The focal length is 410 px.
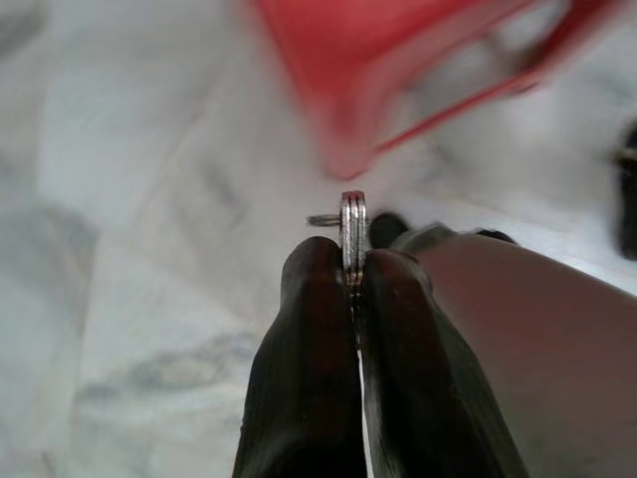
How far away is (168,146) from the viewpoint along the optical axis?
23.16 inches

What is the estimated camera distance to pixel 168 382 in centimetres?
63.4

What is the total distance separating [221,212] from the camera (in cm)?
59.5

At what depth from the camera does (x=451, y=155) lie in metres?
0.553

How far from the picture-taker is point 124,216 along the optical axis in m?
0.607

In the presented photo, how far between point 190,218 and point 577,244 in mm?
556

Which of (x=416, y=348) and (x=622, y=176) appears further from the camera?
(x=622, y=176)

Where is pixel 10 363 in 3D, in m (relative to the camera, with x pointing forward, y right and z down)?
(0.678, -0.535, 0.214)

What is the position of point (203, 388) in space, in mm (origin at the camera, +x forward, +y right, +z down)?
(633, -192, 238)

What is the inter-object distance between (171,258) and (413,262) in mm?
579

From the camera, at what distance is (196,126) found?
1.904 ft

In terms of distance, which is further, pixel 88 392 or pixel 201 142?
pixel 88 392

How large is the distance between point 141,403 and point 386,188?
1.689ft

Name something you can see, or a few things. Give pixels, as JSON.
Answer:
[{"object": "red stool", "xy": [349, 71]}, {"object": "silver key ring", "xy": [353, 219]}]

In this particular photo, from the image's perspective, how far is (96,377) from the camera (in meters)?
0.651

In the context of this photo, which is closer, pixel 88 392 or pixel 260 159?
pixel 260 159

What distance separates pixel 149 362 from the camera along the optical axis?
63.3 centimetres

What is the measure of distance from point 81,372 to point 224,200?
0.380 metres
